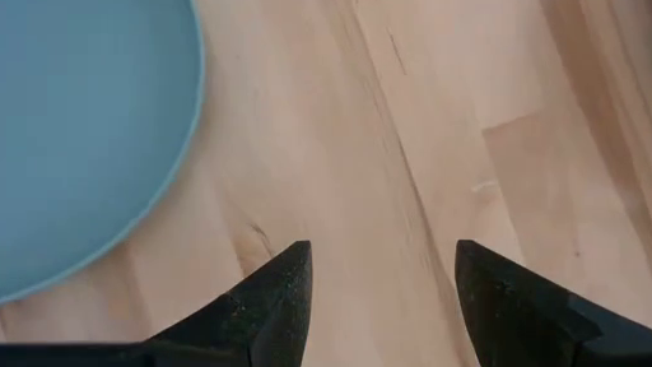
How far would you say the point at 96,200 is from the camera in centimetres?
17.1

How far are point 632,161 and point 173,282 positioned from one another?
0.26m

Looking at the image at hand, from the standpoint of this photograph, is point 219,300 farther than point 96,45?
No

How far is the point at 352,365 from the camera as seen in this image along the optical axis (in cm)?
19.2

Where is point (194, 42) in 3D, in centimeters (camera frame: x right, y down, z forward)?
(-5.4, -5.8, 17.2)

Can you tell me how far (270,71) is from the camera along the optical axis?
19.4 cm

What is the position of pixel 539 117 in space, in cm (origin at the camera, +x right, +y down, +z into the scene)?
(11.9, -3.7, 22.3)

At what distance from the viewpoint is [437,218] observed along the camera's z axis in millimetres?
206

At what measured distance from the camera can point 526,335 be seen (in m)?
0.07

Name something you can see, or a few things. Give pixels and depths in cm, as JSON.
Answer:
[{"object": "plate", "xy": [49, 119], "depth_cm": 17.4}]

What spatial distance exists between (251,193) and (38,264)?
8.5 centimetres

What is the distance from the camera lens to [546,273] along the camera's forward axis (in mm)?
217

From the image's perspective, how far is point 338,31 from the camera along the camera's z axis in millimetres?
202

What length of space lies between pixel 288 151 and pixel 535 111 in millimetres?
139

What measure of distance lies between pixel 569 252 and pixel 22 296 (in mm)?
255

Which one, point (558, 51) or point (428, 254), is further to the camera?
point (558, 51)

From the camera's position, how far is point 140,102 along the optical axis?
181 millimetres

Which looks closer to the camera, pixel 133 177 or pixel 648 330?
pixel 648 330
